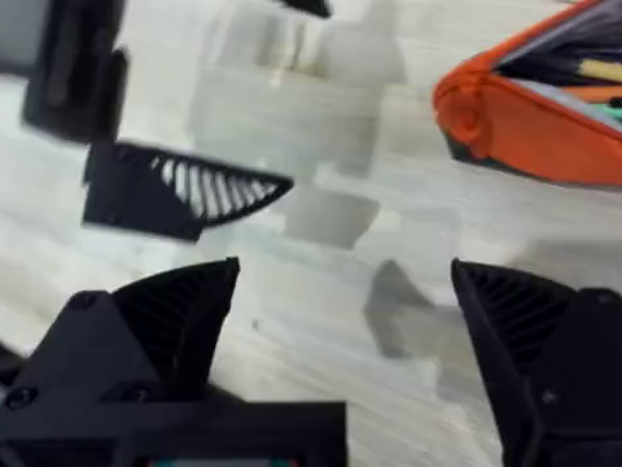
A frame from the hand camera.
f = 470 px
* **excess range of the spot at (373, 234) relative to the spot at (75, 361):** 260 mm.
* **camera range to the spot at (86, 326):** 141 mm.
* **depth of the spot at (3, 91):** 592 mm.
